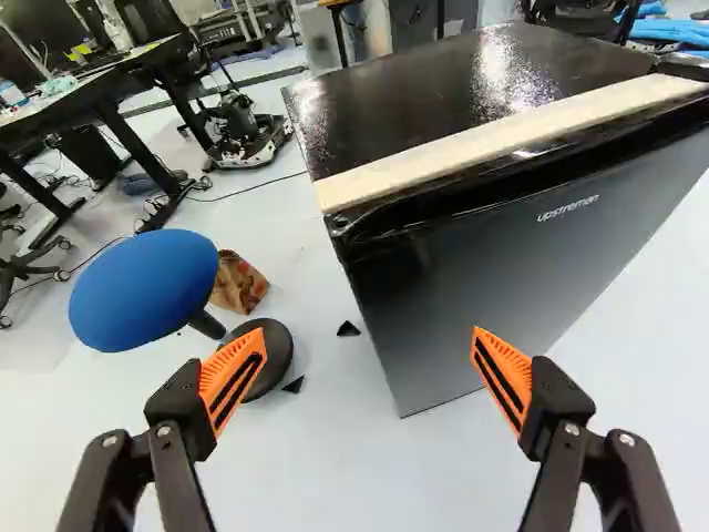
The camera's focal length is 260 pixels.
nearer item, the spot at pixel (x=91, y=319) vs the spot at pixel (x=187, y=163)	The spot at pixel (x=91, y=319)
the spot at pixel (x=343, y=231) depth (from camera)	0.21 meters
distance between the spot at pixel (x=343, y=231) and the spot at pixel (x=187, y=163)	2.70 meters
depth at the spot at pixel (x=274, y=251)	1.36 meters
